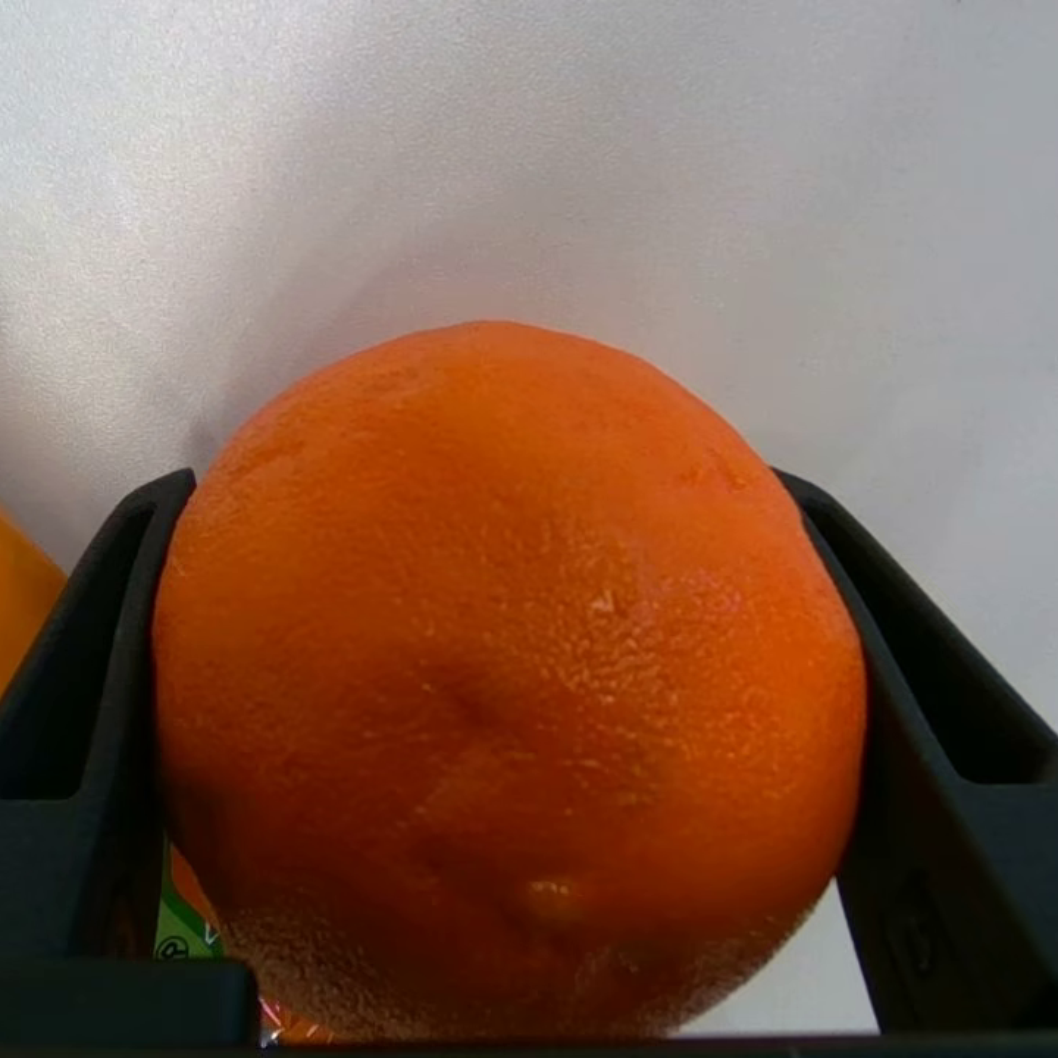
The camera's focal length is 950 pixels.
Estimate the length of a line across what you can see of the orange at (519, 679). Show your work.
Actual size ≈ 6.3 cm
Endpoints: (155, 684), (866, 676)
Size in the image = √((866 - 155)² + (684 - 676)²) = 711 px
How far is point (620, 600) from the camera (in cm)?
7.4
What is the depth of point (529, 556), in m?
0.075
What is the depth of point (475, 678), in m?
0.073
